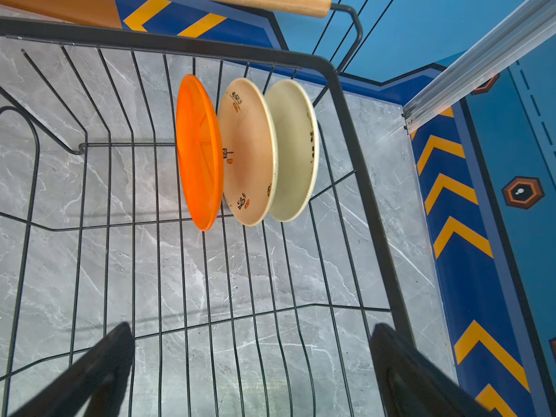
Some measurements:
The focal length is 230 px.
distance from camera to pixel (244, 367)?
I'd say 28.1 cm.
